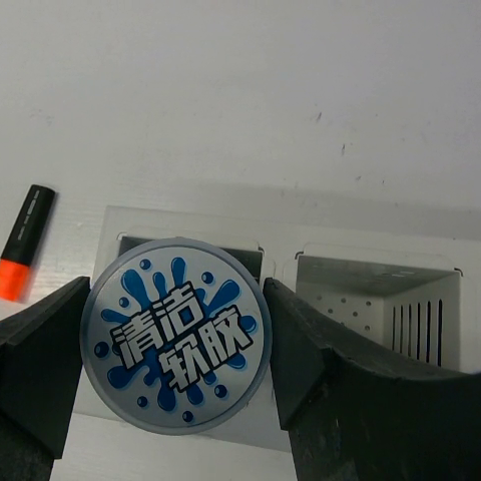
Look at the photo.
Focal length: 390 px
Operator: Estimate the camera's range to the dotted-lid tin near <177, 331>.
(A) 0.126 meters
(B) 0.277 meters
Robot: A
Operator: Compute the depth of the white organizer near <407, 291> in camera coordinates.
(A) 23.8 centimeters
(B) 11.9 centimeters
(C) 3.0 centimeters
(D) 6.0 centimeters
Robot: A
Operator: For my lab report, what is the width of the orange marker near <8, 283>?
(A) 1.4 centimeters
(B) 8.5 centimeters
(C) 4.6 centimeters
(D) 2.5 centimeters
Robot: D
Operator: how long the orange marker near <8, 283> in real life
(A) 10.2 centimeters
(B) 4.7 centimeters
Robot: A
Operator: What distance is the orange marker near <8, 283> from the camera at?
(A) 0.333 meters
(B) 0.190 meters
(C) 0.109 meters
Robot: A
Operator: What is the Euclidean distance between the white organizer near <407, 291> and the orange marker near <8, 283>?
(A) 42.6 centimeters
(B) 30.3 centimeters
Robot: B
